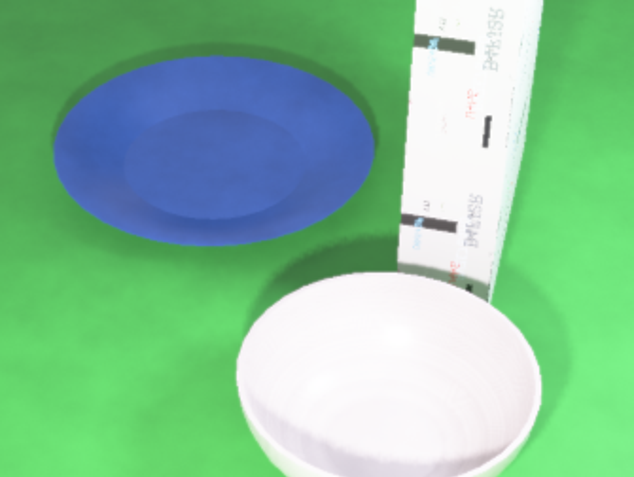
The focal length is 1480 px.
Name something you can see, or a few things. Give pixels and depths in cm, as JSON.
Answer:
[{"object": "bowl", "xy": [388, 390], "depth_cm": 89.1}, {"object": "box", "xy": [479, 19], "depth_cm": 80.1}]

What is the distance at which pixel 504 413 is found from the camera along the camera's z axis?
852mm

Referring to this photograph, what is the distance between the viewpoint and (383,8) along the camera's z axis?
1239 millimetres

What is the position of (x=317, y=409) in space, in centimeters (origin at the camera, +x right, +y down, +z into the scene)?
(0.0, 10.0, 87.6)

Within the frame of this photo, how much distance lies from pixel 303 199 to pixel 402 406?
197mm

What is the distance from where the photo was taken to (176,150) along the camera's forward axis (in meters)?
1.072

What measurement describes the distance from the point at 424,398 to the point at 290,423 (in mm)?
84

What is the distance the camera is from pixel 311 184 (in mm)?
1039

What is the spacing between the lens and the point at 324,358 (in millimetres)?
891

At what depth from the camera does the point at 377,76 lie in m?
1.159

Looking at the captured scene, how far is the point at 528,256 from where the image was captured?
3.271ft

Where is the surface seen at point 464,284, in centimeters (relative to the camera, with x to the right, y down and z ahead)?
(9.1, 2.8, 92.1)

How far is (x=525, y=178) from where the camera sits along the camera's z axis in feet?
3.485
